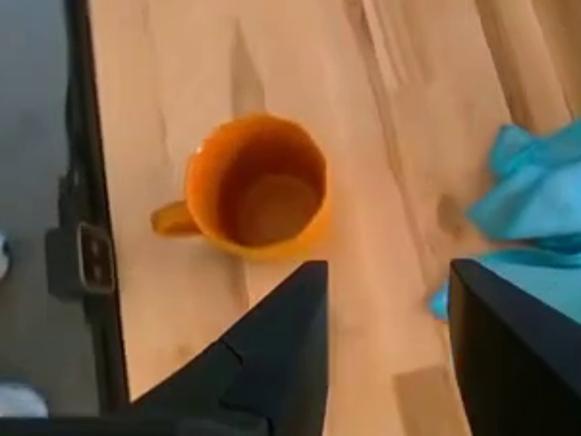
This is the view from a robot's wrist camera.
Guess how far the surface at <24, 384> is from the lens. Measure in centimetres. Roughly 137.3 cm.
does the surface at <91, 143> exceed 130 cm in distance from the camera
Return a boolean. False
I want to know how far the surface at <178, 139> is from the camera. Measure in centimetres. I'd say 50.1 cm.
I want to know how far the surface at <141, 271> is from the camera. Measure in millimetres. 479 mm or so.
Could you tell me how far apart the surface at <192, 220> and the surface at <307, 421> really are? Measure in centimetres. About 31.7 cm.
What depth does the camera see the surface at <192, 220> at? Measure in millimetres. The depth is 389 mm.
